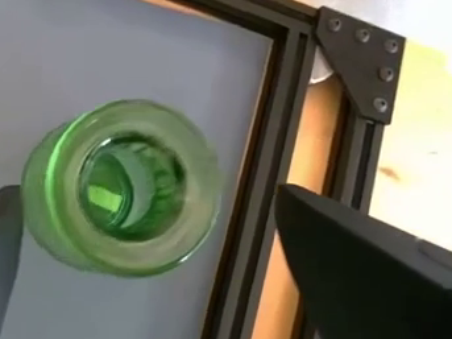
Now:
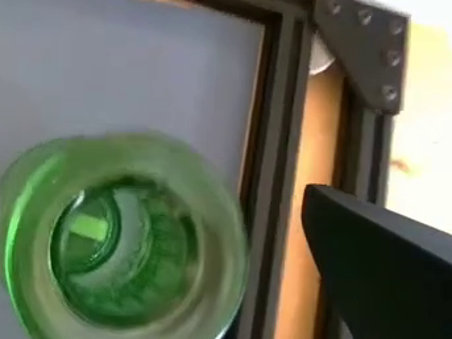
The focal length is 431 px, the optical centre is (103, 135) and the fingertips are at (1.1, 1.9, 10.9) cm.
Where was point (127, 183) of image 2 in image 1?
[132, 140]
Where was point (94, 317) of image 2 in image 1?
[109, 229]
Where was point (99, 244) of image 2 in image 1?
[115, 213]
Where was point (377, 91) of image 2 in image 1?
[369, 102]
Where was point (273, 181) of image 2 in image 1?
[269, 173]
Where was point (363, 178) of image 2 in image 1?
[350, 179]
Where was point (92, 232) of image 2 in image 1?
[109, 206]
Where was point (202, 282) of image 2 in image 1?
[186, 207]
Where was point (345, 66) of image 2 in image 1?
[343, 79]
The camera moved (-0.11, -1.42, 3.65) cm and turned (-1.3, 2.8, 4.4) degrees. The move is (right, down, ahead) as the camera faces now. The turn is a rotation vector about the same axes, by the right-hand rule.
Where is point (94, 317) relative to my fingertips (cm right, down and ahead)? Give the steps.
Same point in image 1: (109, 229)
Lens distortion: small
Without the rotation = (109, 229) rotated by (1.3, -2.8, -4.4) degrees = (95, 219)
Parallax in y = 219 - 317 = -98 px
Pixels from centre = 219 - 135 = 84 px
Depth = (focal length * move down - pixels from centre * move ahead) / parallax = (431 * (-1.42) - 84 * 3.65) / (-98) = (-612.02 - 306.6) / (-98) = -918.62 / (-98) = 9.4 cm
Right of the camera = (x - centre x) * depth / focal length = (94 - 103) * 9.4 / 431 = -0.2 cm
Down from the camera = (y - centre y) * depth / focal length = (317 - 135) * 9.4 / 431 = 4.0 cm
From the fingertips = (right, down, depth) - fingertips = (-0.2, 4.0, 9.4) - (1.1, 1.9, 10.9) = (-1.3, 2.1, -1.5) cm
Between the fingers? maybe
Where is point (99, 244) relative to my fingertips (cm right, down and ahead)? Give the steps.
Same point in image 1: (115, 213)
Lens distortion: small
Without the rotation = (115, 213) rotated by (1.3, -2.8, -4.4) degrees = (99, 203)
Parallax in y = 203 - 244 = -41 px
Pixels from centre = 203 - 135 = 68 px
Depth = (focal length * move down - pixels from centre * move ahead) / parallax = (431 * (-1.42) - 68 * 3.65) / (-41) = (-612.02 - 248.2) / (-41) = -860.22 / (-41) = 21.0 cm
Right of the camera = (x - centre x) * depth / focal length = (99 - 103) * 21.0 / 431 = -0.2 cm
Down from the camera = (y - centre y) * depth / focal length = (244 - 135) * 21.0 / 431 = 5.3 cm
From the fingertips = (right, down, depth) - fingertips = (-0.2, 5.3, 21.0) - (1.1, 1.9, 10.9) = (-1.3, 3.4, 10.1) cm
Between the fingers? no
